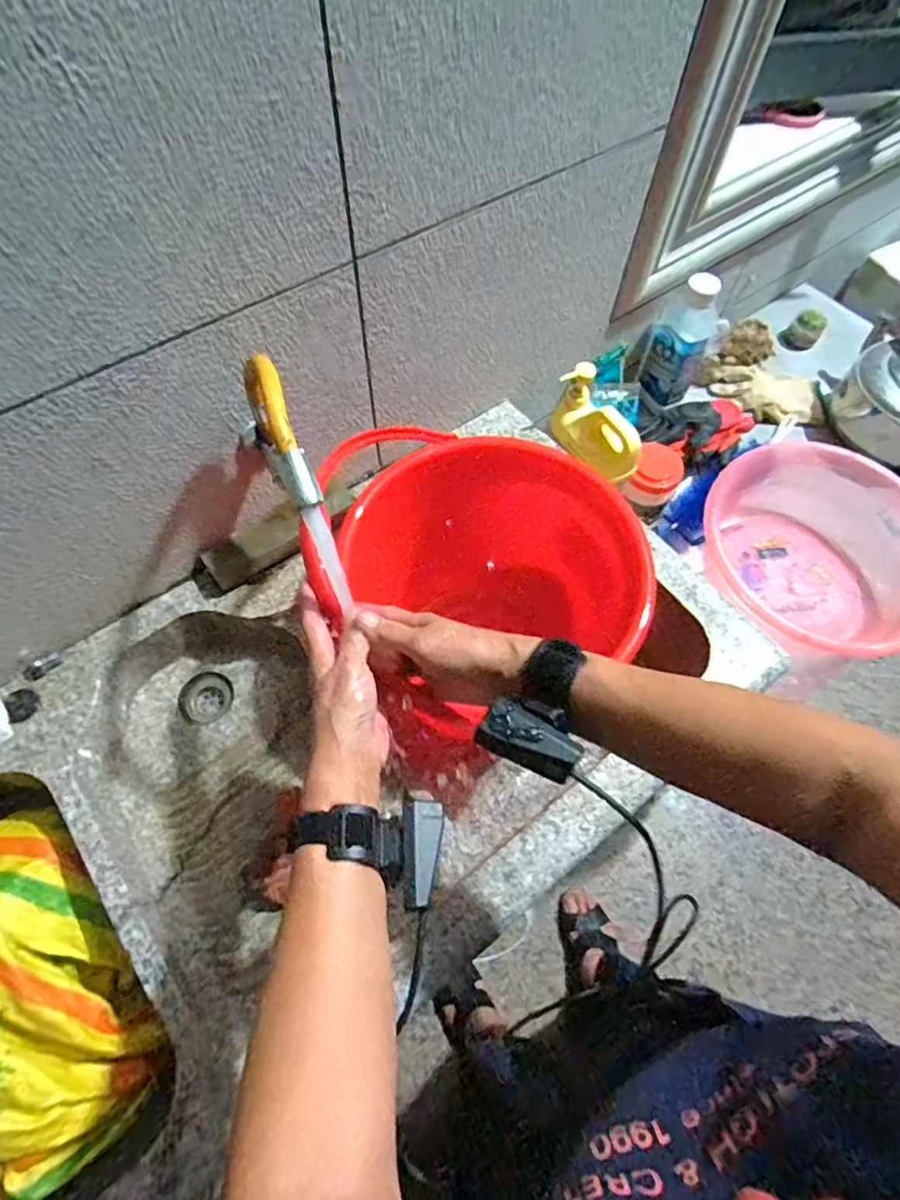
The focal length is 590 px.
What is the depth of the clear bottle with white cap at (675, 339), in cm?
100.1
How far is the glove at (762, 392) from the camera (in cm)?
111.8
